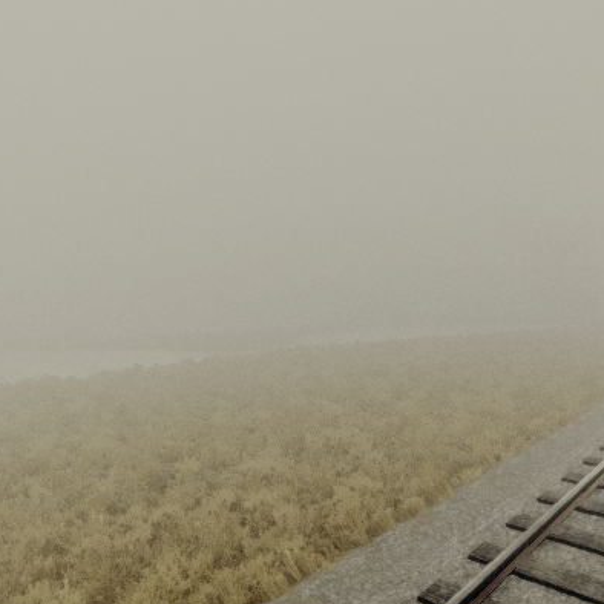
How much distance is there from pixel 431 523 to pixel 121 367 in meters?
33.3

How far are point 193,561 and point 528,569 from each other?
416 centimetres

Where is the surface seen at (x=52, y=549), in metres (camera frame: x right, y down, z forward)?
(-4.00, 4.05, 8.01)

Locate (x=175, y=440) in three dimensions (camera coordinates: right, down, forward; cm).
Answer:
(-339, 385, 1339)

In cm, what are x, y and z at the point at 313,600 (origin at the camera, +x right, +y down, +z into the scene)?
(14, 336, 531)

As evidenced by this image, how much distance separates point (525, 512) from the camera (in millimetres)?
6767

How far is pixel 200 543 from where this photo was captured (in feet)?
24.2

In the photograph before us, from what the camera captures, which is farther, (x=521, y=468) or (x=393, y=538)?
(x=521, y=468)

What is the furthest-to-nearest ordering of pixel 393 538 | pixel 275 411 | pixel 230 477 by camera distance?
pixel 275 411 > pixel 230 477 > pixel 393 538

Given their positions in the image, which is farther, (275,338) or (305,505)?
(275,338)

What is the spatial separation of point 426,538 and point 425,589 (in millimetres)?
1464

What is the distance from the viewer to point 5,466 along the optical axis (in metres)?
12.2

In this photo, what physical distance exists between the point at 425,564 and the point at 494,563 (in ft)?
3.02

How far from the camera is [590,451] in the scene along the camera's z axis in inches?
363

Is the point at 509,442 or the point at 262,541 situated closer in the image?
the point at 262,541

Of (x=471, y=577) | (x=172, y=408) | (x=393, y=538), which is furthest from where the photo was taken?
(x=172, y=408)

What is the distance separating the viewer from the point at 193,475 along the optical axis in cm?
1018

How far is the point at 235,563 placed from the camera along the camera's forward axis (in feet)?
23.7

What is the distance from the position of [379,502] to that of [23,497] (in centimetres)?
725

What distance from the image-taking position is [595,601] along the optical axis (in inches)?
181

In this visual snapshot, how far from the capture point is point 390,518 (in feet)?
24.0

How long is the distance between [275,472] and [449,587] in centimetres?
538

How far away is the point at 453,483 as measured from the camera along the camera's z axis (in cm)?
909
